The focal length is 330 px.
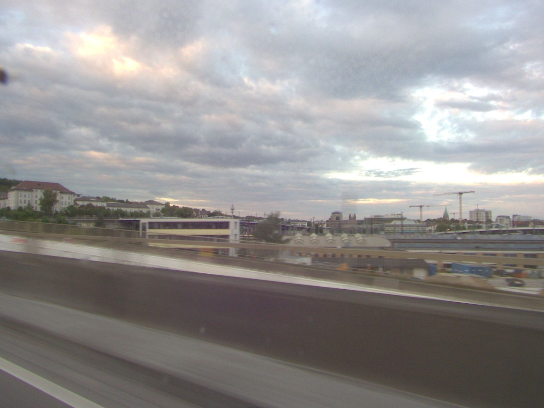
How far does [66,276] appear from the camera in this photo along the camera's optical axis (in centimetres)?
472

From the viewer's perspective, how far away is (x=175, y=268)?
1299 cm

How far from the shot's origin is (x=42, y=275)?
5004 millimetres

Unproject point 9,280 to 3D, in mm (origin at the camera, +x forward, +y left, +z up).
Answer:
(5426, 4480, -1256)

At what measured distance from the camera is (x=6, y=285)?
546 cm

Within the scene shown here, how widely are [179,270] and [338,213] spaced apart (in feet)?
23.4

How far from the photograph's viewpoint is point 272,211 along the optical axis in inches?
2649

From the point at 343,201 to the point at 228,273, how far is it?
20.6ft

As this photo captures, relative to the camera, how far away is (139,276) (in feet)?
47.2

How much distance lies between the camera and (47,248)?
17.0 m

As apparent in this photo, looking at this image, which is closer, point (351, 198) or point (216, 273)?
point (216, 273)

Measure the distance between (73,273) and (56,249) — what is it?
1458 centimetres

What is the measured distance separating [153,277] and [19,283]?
8442 millimetres

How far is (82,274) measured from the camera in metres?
4.52

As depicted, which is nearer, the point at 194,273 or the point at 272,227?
the point at 194,273

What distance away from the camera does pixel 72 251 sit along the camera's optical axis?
16.0 meters

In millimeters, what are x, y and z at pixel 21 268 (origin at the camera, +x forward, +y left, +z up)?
(5325, 4174, -1030)

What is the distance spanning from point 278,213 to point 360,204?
2069 inches

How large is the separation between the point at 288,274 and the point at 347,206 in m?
4.06

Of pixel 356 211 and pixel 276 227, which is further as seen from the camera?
pixel 276 227

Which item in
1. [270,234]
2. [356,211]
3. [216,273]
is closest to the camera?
[216,273]

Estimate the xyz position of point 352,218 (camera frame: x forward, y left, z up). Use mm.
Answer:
(14785, -3492, -594)

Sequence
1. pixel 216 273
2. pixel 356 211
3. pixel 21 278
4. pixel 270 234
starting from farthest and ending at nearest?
pixel 270 234 → pixel 356 211 → pixel 216 273 → pixel 21 278
